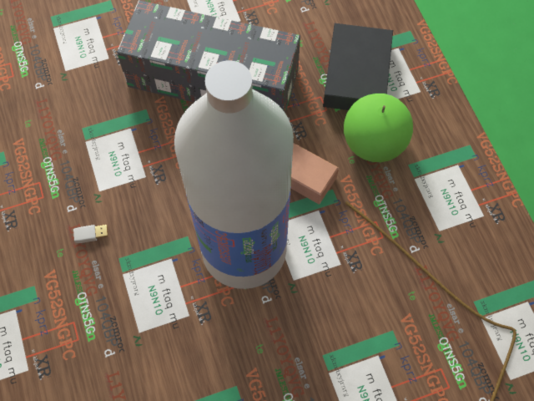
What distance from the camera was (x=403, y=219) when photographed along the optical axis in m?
0.759

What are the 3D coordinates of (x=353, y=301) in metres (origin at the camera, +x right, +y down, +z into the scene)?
(0.086, 0.101, 0.723)

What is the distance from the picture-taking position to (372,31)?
823mm

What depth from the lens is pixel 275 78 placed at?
750 mm

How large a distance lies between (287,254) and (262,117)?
0.901 ft

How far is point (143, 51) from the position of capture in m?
0.763

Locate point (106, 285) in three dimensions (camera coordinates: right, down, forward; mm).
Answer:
(-162, 86, 731)

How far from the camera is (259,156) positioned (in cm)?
50.3

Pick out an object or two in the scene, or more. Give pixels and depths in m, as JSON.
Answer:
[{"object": "box", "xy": [198, 43], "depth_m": 0.767}, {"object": "bottle", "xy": [237, 176], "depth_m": 0.507}]

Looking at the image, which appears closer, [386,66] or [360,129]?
[360,129]

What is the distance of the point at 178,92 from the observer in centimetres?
80.5

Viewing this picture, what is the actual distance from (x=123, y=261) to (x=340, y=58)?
0.326 metres

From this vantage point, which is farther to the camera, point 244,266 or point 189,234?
point 189,234

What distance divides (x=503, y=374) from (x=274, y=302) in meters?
0.231

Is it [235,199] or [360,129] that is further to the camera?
[360,129]

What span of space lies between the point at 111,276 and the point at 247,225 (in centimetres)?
22.1

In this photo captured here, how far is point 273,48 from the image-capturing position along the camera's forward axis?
764 mm

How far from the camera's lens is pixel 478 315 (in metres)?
0.714
